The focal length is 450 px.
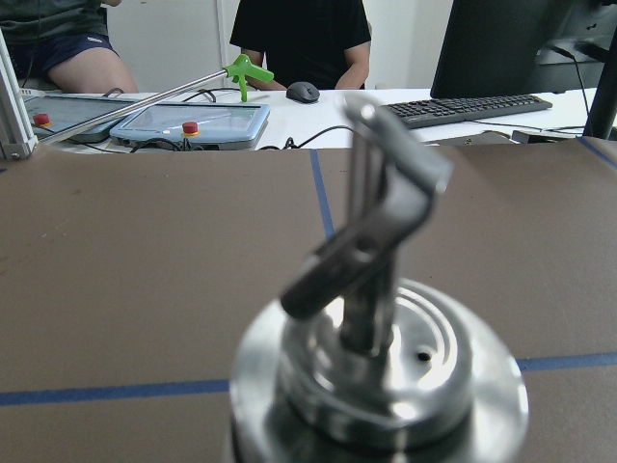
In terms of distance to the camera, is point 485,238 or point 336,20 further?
point 336,20

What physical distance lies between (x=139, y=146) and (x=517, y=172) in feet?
2.22

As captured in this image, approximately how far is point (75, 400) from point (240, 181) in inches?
12.65

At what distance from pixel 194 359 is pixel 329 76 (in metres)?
1.55

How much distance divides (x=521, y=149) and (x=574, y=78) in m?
0.26

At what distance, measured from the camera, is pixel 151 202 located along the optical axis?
1.647 feet

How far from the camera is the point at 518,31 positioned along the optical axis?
27.20 inches

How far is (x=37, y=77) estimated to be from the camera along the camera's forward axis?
1.39m

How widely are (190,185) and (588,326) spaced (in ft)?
1.41

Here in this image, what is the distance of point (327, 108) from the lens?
44.38 inches

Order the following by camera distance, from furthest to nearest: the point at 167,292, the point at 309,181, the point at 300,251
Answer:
the point at 309,181, the point at 300,251, the point at 167,292

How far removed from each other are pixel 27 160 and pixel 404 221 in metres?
0.58

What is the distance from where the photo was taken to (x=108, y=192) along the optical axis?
518 mm

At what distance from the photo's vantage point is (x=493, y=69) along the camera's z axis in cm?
71.8

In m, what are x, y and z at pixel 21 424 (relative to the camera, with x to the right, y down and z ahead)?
(-0.172, 0.117, 0.266)

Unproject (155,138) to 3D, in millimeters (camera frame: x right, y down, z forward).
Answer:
(-297, -177, 862)

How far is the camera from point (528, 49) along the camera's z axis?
0.72m

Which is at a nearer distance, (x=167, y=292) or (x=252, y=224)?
(x=167, y=292)

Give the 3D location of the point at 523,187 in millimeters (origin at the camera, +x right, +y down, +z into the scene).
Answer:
(261, -52, 544)

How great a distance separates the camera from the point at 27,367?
0.30 meters

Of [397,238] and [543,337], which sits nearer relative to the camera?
[397,238]

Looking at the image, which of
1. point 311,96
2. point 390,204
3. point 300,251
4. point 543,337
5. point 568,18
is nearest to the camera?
point 390,204

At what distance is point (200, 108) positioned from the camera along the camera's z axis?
1.02 metres
